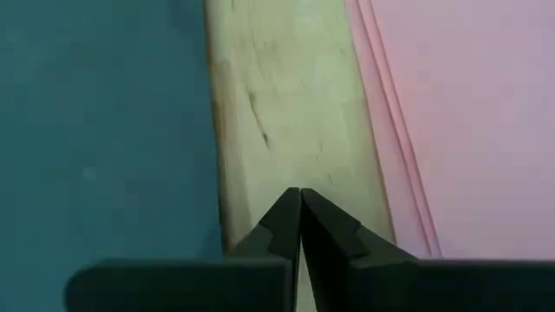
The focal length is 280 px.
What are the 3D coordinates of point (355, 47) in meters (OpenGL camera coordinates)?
(0.033, 0.046, -0.118)

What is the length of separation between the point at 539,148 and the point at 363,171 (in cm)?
6.1

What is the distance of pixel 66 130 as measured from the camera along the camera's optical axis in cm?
13.3

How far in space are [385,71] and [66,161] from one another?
5.82 inches

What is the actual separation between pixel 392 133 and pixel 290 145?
4.0 centimetres

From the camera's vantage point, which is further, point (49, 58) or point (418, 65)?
point (49, 58)

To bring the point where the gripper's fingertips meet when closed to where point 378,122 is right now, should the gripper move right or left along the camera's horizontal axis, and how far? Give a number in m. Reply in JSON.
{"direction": "right", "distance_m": 0.029}

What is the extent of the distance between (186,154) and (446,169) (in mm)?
102

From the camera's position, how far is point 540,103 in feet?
0.333

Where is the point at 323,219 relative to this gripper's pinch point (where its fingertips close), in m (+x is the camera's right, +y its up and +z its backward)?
(0.002, 0.001, 0.032)

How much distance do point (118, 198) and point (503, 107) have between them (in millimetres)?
159

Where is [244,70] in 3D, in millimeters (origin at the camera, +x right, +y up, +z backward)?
(-15, 38, -125)

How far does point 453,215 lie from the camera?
0.329 ft

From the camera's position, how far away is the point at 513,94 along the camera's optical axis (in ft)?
0.340

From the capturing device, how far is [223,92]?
12.5cm

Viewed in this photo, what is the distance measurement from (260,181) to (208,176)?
2.2cm

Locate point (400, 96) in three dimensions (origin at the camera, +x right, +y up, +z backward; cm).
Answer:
(4.9, 2.4, -11.1)

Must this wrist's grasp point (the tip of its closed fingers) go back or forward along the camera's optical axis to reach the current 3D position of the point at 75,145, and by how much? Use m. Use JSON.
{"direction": "forward", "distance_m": 0.022}

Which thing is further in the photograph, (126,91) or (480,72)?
(126,91)

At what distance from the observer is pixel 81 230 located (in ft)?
0.407

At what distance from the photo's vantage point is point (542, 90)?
0.102m

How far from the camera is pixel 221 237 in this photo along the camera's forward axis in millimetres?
112

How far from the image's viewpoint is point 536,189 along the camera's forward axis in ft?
0.318

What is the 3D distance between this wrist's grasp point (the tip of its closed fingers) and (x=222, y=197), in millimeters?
34

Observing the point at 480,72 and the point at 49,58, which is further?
the point at 49,58
